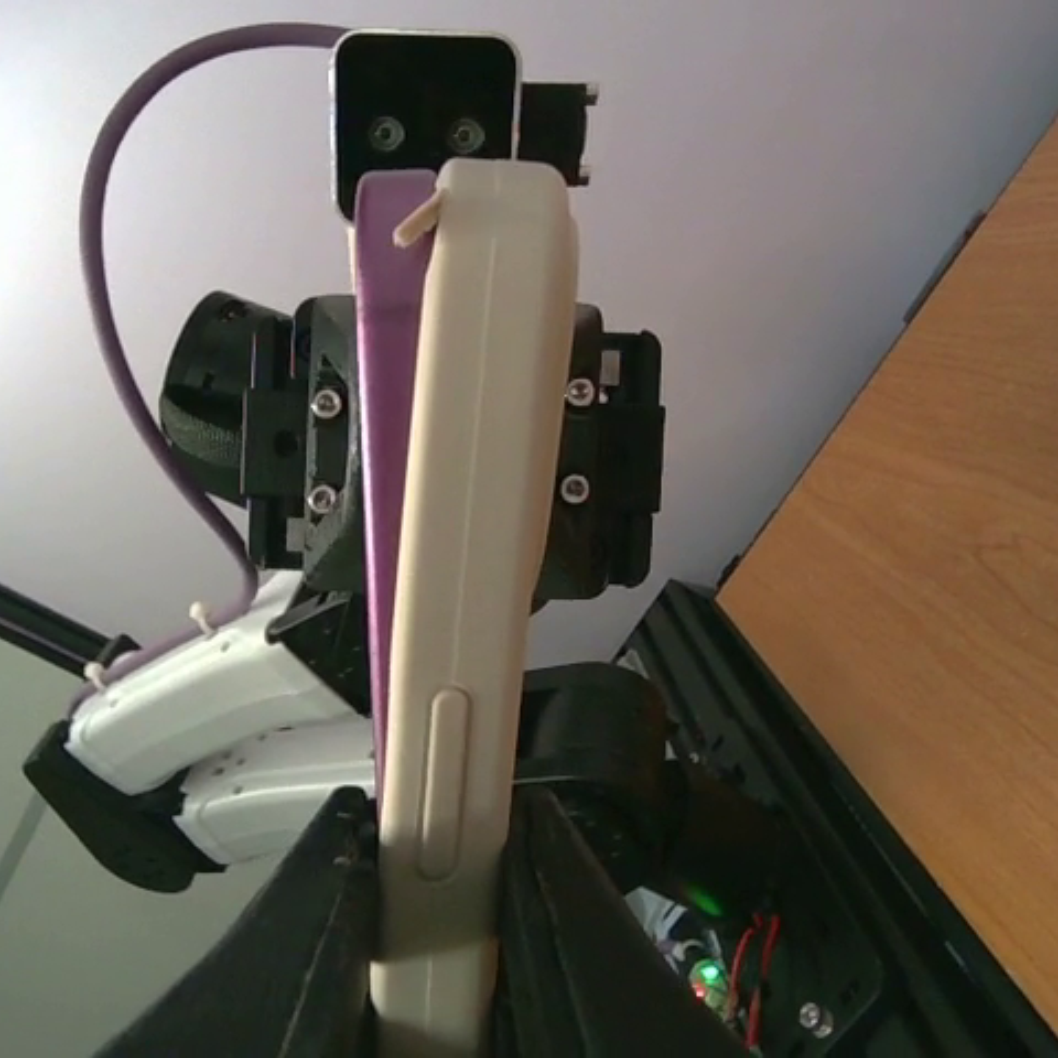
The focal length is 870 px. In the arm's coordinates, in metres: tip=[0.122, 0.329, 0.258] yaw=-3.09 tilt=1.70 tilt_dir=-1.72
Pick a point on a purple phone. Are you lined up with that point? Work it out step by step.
Purple phone: pixel (391, 274)
Where the gripper would land if lowered straight down: right of the picture
Offset right in the picture ≈ 0.046 m, after correcting for the viewing angle (in raw pixels, the point is left of the landing spot)
Offset up in the picture ≈ 0.006 m
Picture right, in the arm's axes = (cos(yaw), sin(yaw)) = (cos(-3.09), sin(-3.09)) = (-0.999, -0.052)
Picture up, in the arm's axes = (-sin(yaw), cos(yaw)) = (0.052, -0.999)
Move = offset right × picture right + offset up × picture up = 0.046 × (-0.999, -0.052) + 0.006 × (0.052, -0.999) = (-0.046, -0.008) m
Target = tip + move = (0.122, 0.329) + (-0.046, -0.008) = (0.076, 0.321) m
Distance to move = √((-0.046)² + (-0.008)²) = 0.047 m
Lined up (within 0.02 m)? 0.047 ≥ 0.02, so no
